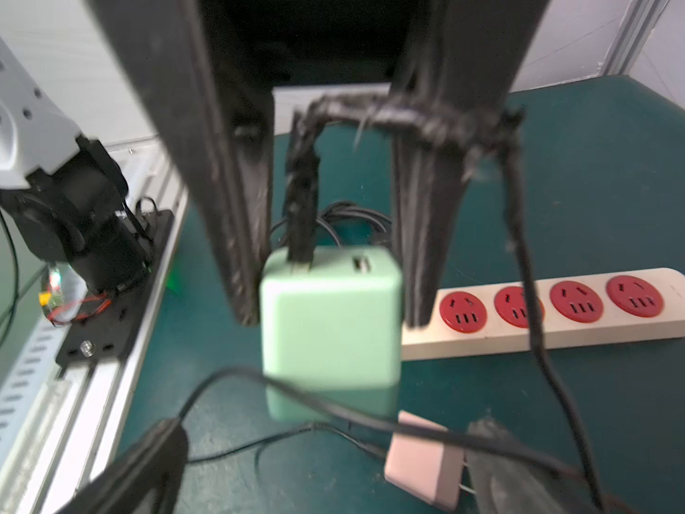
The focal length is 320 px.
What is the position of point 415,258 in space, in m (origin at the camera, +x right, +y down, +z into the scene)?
(0.018, 0.000, 0.083)

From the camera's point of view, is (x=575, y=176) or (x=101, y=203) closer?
(x=101, y=203)

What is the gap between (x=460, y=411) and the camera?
25.6 cm

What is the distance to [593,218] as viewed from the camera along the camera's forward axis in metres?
0.386

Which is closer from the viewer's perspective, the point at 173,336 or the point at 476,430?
the point at 476,430

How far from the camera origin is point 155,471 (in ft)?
0.248

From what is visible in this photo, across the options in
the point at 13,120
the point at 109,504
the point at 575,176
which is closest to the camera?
the point at 109,504

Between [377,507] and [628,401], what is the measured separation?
206mm

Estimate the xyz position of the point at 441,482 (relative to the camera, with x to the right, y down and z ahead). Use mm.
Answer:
(65, 140, 217)

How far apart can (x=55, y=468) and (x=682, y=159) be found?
0.756 metres

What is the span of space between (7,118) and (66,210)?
0.065 m

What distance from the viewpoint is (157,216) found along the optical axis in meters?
0.408

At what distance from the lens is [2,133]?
0.645 feet

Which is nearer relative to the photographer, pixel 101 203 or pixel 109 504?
pixel 109 504

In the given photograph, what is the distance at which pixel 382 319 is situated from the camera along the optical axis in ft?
0.267

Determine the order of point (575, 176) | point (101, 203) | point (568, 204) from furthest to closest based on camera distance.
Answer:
1. point (575, 176)
2. point (568, 204)
3. point (101, 203)

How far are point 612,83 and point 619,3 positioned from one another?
114 millimetres

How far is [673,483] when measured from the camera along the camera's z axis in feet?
0.744

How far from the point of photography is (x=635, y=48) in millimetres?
587

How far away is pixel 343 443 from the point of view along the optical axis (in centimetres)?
24.2

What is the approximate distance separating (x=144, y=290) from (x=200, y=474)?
7.58 inches

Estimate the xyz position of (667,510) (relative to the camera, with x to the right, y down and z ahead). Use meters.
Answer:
(0.205, 0.151, 0.218)

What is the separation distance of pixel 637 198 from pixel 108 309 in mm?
614
